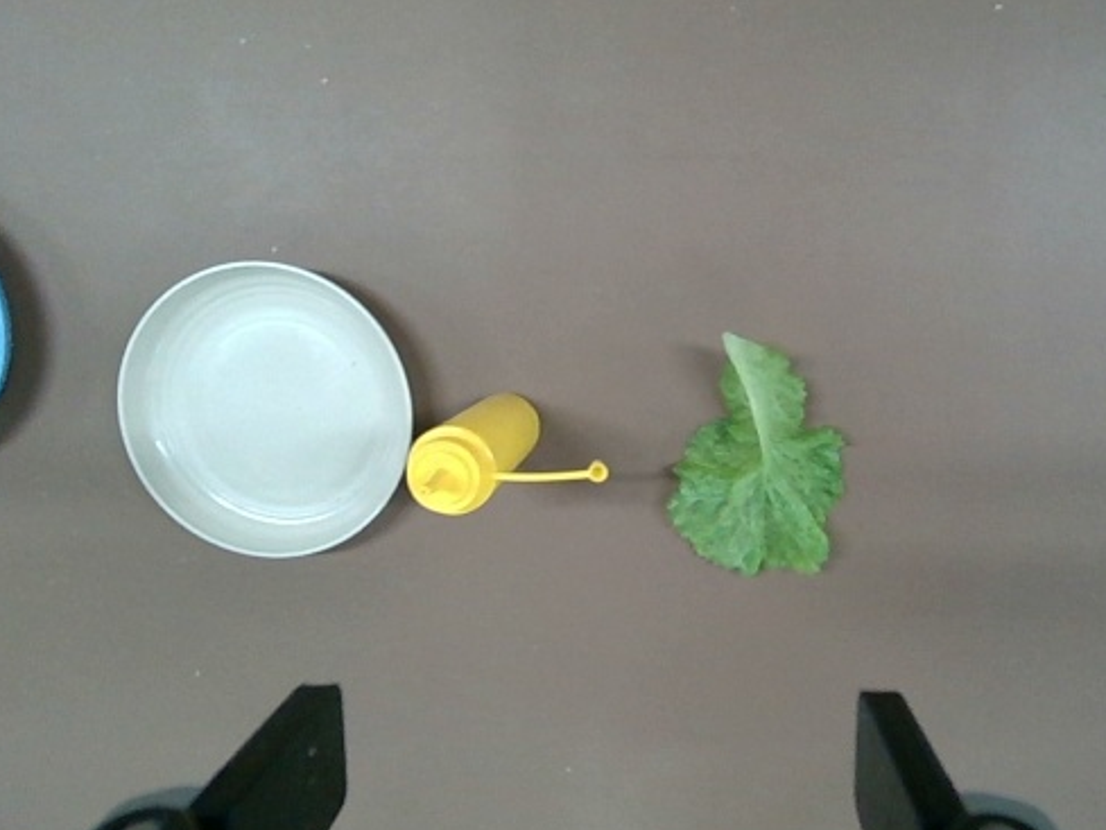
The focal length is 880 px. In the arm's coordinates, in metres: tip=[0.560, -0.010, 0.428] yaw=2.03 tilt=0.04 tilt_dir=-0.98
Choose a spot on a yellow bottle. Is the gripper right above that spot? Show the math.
Yellow bottle: pixel (471, 455)
Going straight down, the gripper lands at: (670, 404)
Gap right in the picture ≈ -0.098 m
Gap up in the picture ≈ -0.006 m
Picture right, in the arm's axes = (cos(yaw), sin(yaw)) = (cos(2.03), sin(2.03)) = (-0.443, 0.896)
Picture up, in the arm's axes = (-sin(yaw), cos(yaw)) = (-0.896, -0.443)
Move = gap right × picture right + gap up × picture up = -0.098 × (-0.443, 0.896) + (-0.006) × (-0.896, -0.443) = (0.049, -0.085) m
Target = tip + move = (0.560, -0.010) + (0.049, -0.085) = (0.609, -0.095) m
Distance to move = √(0.049² + (-0.085)²) = 0.098 m
Lined up (within 0.02 m)? 0.098 ≥ 0.02, so no
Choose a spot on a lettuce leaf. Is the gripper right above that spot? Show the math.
Lettuce leaf: pixel (758, 473)
Going straight down, the gripper lands at: (670, 404)
Gap right in the picture ≈ 0.058 m
Gap up in the picture ≈ -0.043 m
Picture right, in the arm's axes = (cos(yaw), sin(yaw)) = (cos(2.03), sin(2.03)) = (-0.443, 0.896)
Picture up, in the arm's axes = (-sin(yaw), cos(yaw)) = (-0.896, -0.443)
Move = gap right × picture right + gap up × picture up = 0.058 × (-0.443, 0.896) + (-0.043) × (-0.896, -0.443) = (0.013, 0.071) m
Target = tip + move = (0.560, -0.010) + (0.013, 0.071) = (0.573, 0.061) m
Distance to move = √(0.013² + 0.071²) = 0.072 m
Lined up (within 0.02 m)? 0.072 ≥ 0.02, so no
